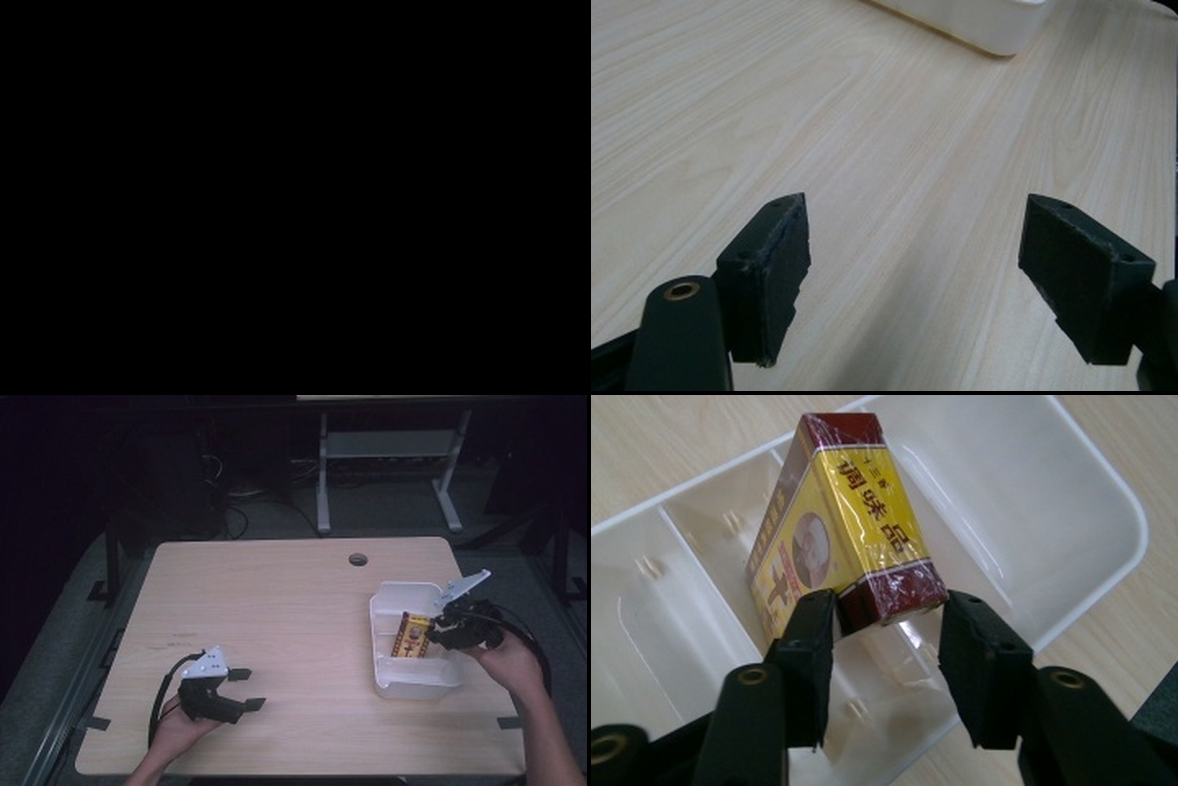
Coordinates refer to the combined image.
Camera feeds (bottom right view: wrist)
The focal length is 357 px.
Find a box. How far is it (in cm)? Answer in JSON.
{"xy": [850, 534], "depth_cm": 8.6}
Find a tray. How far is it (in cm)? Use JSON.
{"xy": [1095, 494], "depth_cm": 16.2}
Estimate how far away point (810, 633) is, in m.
0.08
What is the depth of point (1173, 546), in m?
0.27
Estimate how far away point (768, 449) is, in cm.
17.9
